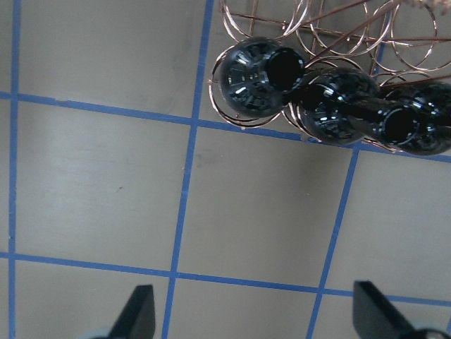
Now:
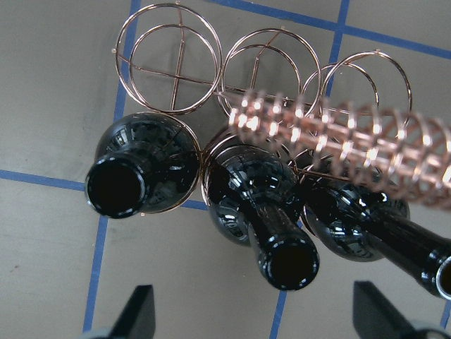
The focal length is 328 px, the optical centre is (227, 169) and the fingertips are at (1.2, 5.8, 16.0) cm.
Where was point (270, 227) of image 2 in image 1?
[373, 108]
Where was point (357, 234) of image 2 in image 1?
[431, 130]
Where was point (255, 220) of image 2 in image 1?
[355, 111]
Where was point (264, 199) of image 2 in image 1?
[358, 97]
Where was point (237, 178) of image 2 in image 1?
[329, 89]
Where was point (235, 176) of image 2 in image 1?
[327, 88]
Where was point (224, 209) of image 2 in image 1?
[320, 114]
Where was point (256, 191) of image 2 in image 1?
[348, 94]
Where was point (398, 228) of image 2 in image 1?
out of view
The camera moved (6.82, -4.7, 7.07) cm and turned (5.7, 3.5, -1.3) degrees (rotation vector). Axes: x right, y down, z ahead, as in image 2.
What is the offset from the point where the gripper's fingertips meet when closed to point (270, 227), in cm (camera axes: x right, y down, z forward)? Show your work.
Same point in image 1: (373, 108)
Lens distortion: small
Corrected for the turn = (373, 108) rotated by (-5.7, -3.5, 1.3) degrees = (349, 145)
Shift in y = 145 - 227 = -82 px
Pixels from centre = 145 - 169 = -24 px
Depth = (focal length * move down - pixels from centre * move ahead) / shift = (328 * (-4.7) - (-24) * 7.07) / (-82) = (-1541.6 - (-169.68)) / (-82) = -1371.92 / (-82) = 16.7 cm
Right of the camera = (x - centre x) * depth / focal length = (270 - 227) * 16.7 / 328 = 2.2 cm
Down from the camera = (y - centre y) * depth / focal length = (227 - 169) * 16.7 / 328 = 3.0 cm
From the fingertips = (right, down, depth) - fingertips = (2.2, 3.0, 16.7) - (1.2, 5.8, 16.0) = (1.0, -2.8, 0.7) cm
Between the fingers? no
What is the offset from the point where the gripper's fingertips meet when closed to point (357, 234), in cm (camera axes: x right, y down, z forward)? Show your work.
Same point in image 1: (431, 130)
Lens distortion: small
Corrected for the turn = (431, 130) rotated by (-5.7, -3.5, 1.3) degrees = (404, 168)
Shift in y = 168 - 234 = -66 px
Pixels from centre = 168 - 169 = -1 px
Depth = (focal length * move down - pixels from centre * move ahead) / shift = (328 * (-4.7) - (-1) * 7.07) / (-66) = (-1541.6 - (-7.07)) / (-66) = -1534.53 / (-66) = 23.3 cm
Right of the camera = (x - centre x) * depth / focal length = (357 - 227) * 23.3 / 328 = 9.2 cm
Down from the camera = (y - centre y) * depth / focal length = (234 - 169) * 23.3 / 328 = 4.6 cm
From the fingertips = (right, down, depth) - fingertips = (9.2, 4.6, 23.3) - (1.2, 5.8, 16.0) = (8.0, -1.2, 7.3) cm
Between the fingers? no
